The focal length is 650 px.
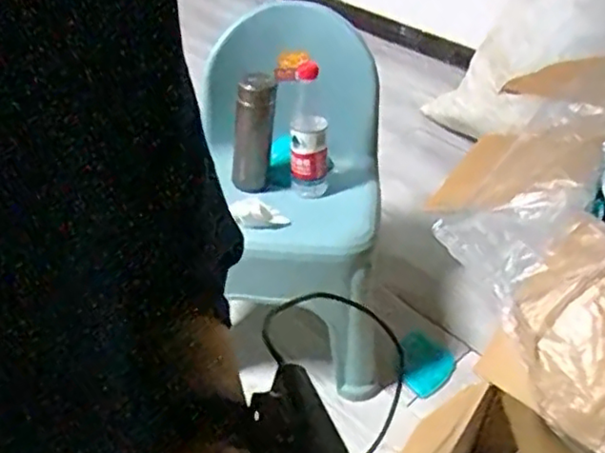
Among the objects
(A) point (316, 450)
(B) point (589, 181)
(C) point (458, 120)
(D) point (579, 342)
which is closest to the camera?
(A) point (316, 450)

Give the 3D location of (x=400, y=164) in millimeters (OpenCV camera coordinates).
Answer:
(254, -161, 1673)

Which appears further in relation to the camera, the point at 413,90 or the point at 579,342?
the point at 413,90

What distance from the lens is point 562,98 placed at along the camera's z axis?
806 millimetres

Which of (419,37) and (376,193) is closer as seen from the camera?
(376,193)

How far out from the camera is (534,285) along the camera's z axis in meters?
0.617

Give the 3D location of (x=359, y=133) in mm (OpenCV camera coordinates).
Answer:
(97, -158, 1101)

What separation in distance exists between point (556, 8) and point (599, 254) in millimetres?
973

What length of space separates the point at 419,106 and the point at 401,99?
0.195ft

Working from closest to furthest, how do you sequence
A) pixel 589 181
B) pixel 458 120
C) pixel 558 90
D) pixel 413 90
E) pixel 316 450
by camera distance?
1. pixel 316 450
2. pixel 589 181
3. pixel 558 90
4. pixel 458 120
5. pixel 413 90

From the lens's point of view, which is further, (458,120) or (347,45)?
(458,120)

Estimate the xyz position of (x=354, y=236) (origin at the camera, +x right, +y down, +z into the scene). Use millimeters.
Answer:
(82, 16, 1007)

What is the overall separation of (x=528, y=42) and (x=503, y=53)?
0.081 metres

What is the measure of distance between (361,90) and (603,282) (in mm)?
592

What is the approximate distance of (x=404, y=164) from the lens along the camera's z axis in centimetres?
166.3

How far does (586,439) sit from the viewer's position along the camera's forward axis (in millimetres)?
561

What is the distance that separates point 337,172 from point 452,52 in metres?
0.943

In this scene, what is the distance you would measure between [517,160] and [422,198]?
73.6cm

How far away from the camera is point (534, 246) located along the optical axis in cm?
63.2

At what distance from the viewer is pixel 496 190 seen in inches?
29.39

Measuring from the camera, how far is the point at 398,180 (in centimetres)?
162.6

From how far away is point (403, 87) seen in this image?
1866 millimetres

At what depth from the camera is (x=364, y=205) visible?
3.451 ft
